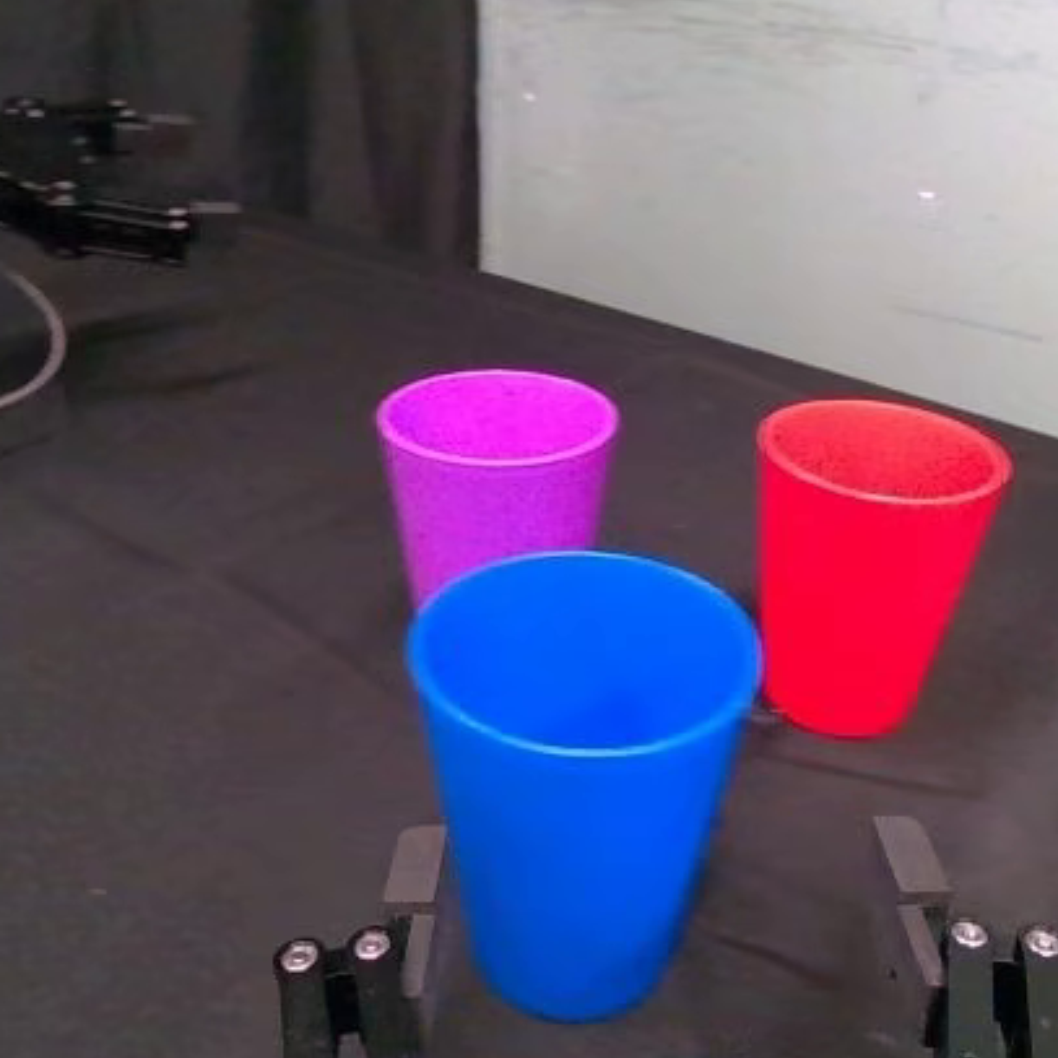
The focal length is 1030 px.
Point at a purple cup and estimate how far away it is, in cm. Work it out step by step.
Position in the image: (497, 479)
Opposite edges: (393, 496), (609, 453)
Size in pixels = sqrt((609 - 393)^2 + (496 - 453)^2) = 220 px
Real size: about 5.9 cm
Distance = focal length * real size / size in pixels = 1030 * 5.9 / 220 = 27.6 cm
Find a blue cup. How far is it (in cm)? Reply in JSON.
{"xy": [586, 775], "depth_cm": 16.1}
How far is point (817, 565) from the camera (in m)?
0.263
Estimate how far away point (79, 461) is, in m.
0.421
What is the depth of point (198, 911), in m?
0.230
